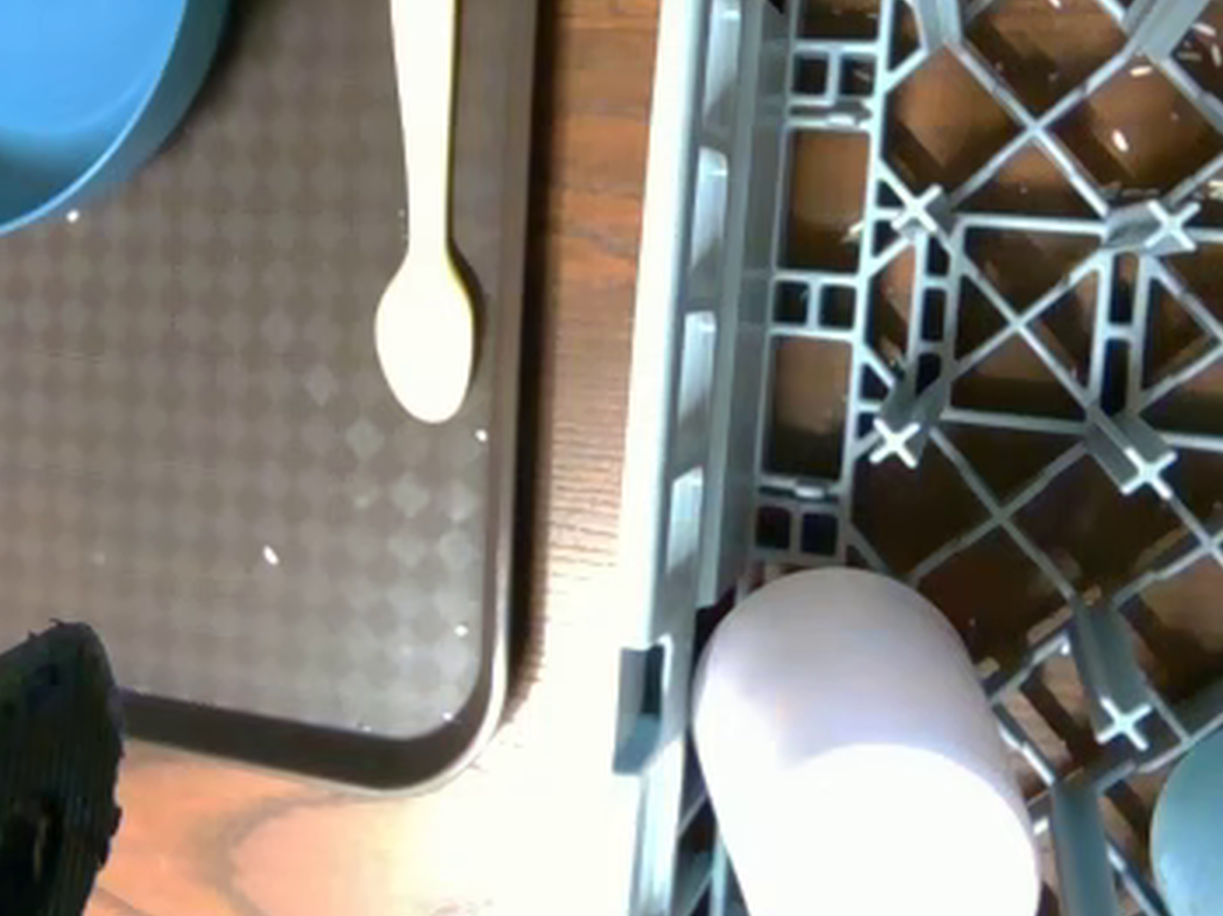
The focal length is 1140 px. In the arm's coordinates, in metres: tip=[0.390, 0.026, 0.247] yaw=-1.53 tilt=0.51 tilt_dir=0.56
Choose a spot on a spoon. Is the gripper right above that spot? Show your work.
Spoon: pixel (428, 323)
Going straight down, the gripper lands at: (879, 440)
Error right in the picture ≈ -0.148 m
Error up in the picture ≈ 0.031 m
Picture right, in the arm's axes = (cos(yaw), sin(yaw)) = (cos(-1.53), sin(-1.53)) = (0.041, -0.999)
Picture up, in the arm's axes = (-sin(yaw), cos(yaw)) = (0.999, 0.041)
Move = error right × picture right + error up × picture up = -0.148 × (0.041, -0.999) + 0.031 × (0.999, 0.041) = (0.025, 0.149) m
New position = tip + move = (0.390, 0.026) + (0.025, 0.149) = (0.415, 0.175) m
Distance to move = √(0.025² + 0.149²) = 0.151 m
Lined up (within 0.02 m)? 0.151 ≥ 0.02, so no
